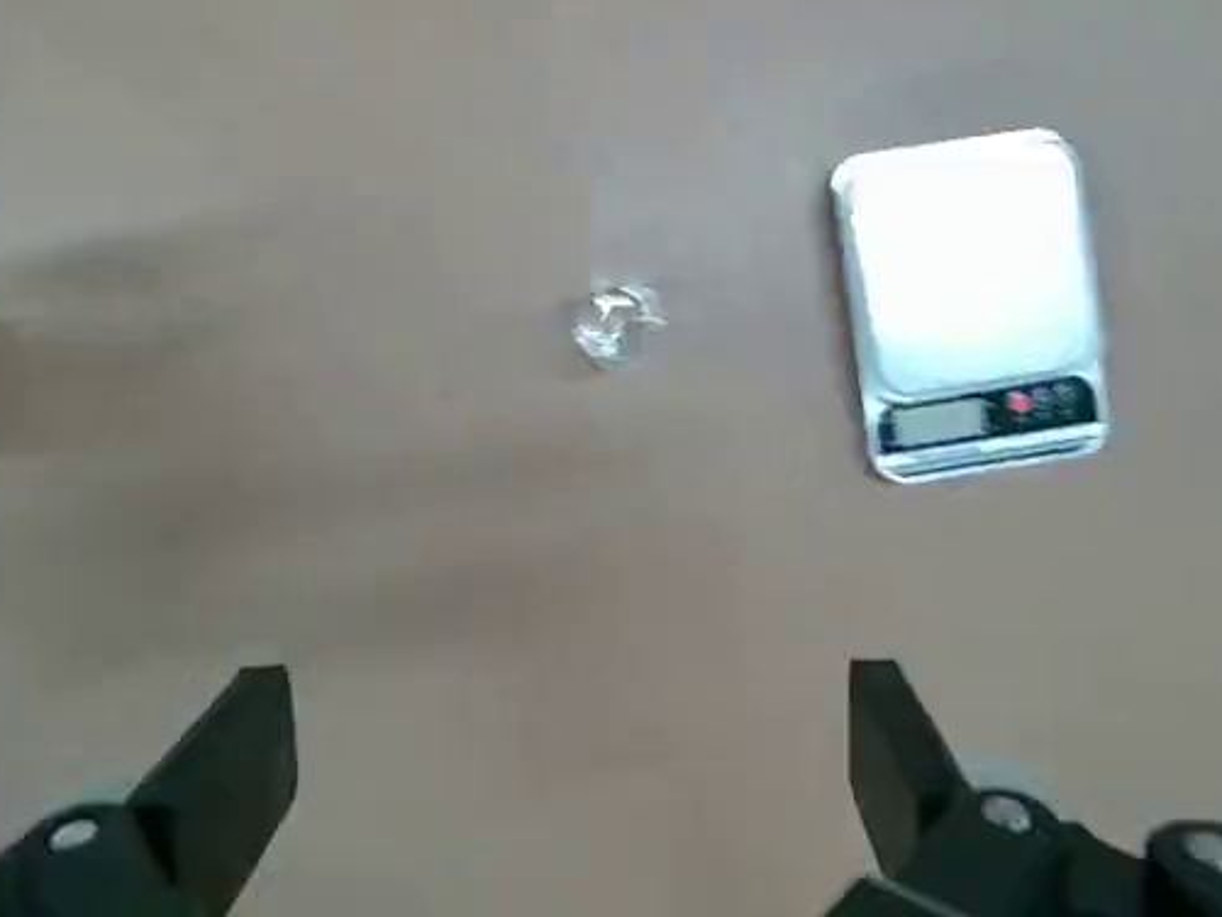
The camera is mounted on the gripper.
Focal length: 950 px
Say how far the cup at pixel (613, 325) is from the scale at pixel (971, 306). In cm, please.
21.8 cm
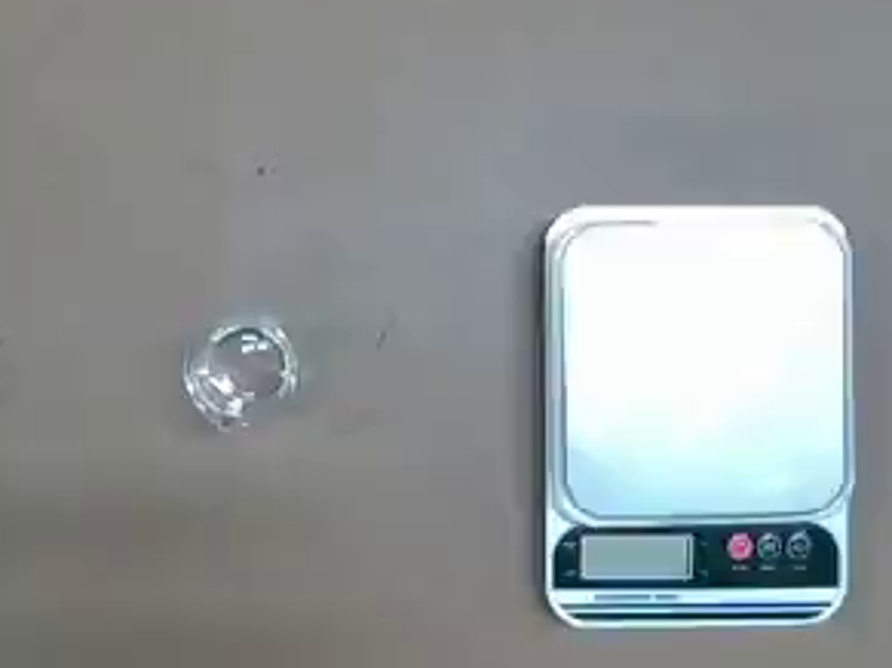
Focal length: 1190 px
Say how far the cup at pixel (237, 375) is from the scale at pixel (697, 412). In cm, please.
22.2 cm
